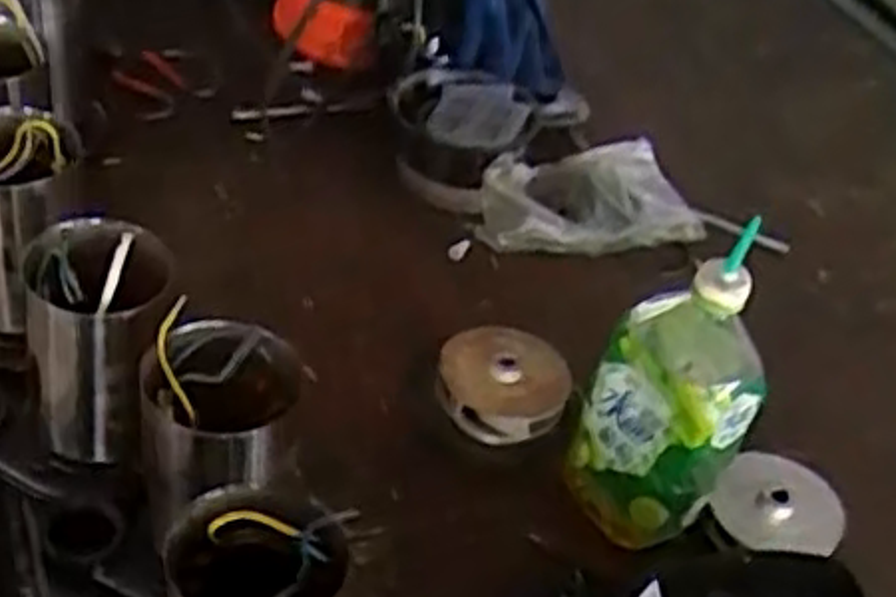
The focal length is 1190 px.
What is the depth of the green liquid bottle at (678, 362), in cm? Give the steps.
Opposite edges: (761, 219), (603, 535)
Actual size: about 22.9 cm
Apparent size = sqrt((761 - 603)^2 + (535 - 219)^2) = 353 px
Distance = focal length * actual size / apparent size = 1190 * 22.9 / 353 = 77.2 cm
